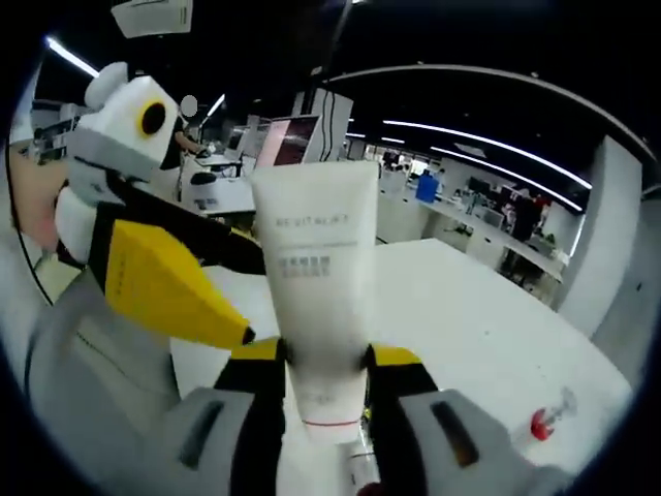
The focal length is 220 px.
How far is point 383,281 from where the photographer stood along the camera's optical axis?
21.82 inches

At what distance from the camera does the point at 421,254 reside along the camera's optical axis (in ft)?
2.624

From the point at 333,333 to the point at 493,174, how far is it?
247.37 inches

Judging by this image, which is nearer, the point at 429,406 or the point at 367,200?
the point at 429,406

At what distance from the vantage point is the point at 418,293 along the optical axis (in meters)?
0.528

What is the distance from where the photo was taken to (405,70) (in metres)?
2.326

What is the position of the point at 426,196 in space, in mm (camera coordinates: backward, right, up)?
(-2642, 1301, 666)

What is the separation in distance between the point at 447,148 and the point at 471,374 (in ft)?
20.177

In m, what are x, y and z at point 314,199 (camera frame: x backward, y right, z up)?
(-0.088, -0.006, 0.019)

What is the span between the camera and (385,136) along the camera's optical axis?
5262 millimetres

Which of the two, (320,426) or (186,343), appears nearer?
(320,426)

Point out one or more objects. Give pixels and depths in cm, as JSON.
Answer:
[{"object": "white squeeze tube", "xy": [315, 258], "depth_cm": 9.2}]

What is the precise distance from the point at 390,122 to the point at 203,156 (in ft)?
16.437

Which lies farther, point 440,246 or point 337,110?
point 337,110

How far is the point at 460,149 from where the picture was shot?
15.222 ft

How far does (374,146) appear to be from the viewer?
5.201 metres

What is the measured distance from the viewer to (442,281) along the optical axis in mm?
619

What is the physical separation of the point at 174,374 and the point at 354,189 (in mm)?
322
